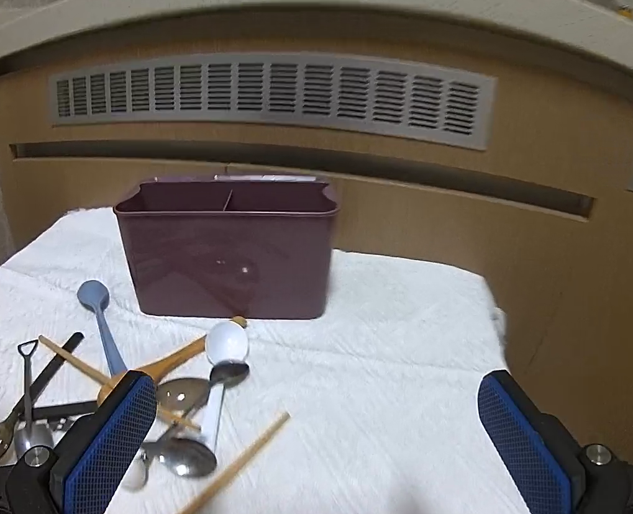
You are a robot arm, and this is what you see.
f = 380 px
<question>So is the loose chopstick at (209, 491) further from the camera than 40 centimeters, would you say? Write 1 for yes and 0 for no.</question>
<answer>0</answer>
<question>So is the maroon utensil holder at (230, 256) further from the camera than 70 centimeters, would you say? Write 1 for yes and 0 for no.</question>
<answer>0</answer>
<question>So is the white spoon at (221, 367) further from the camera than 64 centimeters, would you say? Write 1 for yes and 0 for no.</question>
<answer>0</answer>
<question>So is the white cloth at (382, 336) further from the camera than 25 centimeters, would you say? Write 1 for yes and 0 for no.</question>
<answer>1</answer>
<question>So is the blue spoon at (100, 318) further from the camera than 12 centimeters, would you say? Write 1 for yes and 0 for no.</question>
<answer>1</answer>
